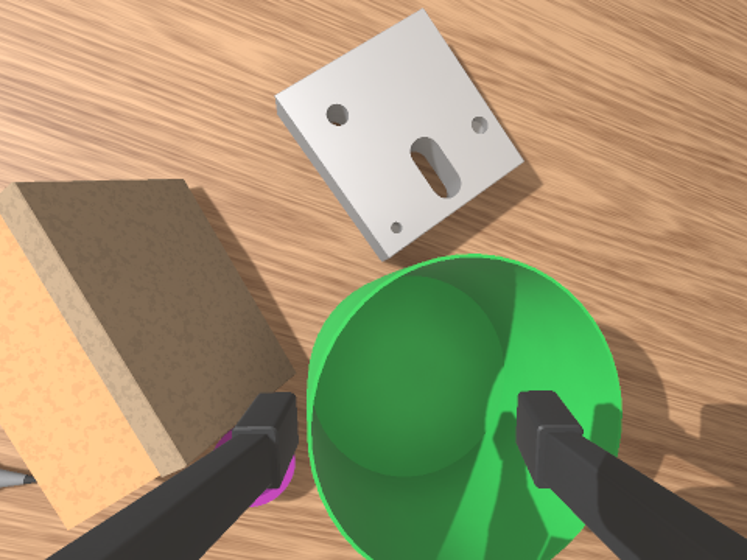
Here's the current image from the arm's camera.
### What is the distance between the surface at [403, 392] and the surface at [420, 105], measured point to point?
about 15.7cm

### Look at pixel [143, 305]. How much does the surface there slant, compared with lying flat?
about 57°

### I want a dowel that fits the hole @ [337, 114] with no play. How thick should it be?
about 1.1cm

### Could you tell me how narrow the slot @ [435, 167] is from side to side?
about 1.7cm

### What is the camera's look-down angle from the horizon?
about 81°

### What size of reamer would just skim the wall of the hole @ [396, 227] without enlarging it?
about 0.6cm

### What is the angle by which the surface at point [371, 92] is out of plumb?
about 90°

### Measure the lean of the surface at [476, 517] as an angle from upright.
about 1°

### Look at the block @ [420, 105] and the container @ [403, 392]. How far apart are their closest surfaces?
about 0.8cm

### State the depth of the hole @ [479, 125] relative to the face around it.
about 0.7cm

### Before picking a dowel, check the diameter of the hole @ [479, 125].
about 1.0cm

